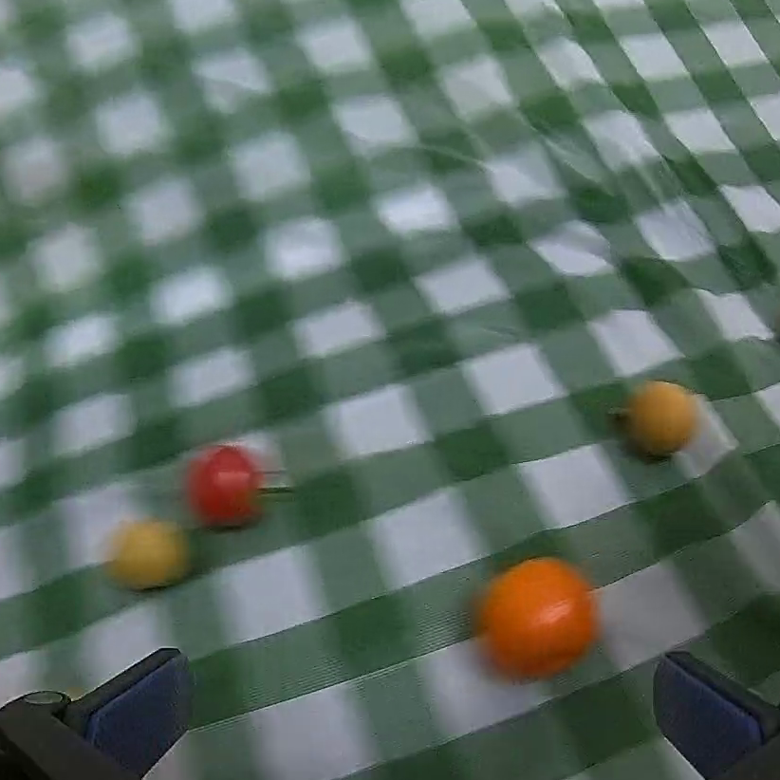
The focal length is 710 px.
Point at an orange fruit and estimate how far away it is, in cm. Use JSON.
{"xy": [535, 617], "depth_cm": 20.3}
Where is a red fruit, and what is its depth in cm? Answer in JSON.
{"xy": [223, 485], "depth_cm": 25.4}
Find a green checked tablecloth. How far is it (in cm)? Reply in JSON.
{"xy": [352, 137], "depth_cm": 34.2}
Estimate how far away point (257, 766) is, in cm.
21.4
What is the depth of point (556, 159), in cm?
33.7
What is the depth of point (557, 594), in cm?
20.4
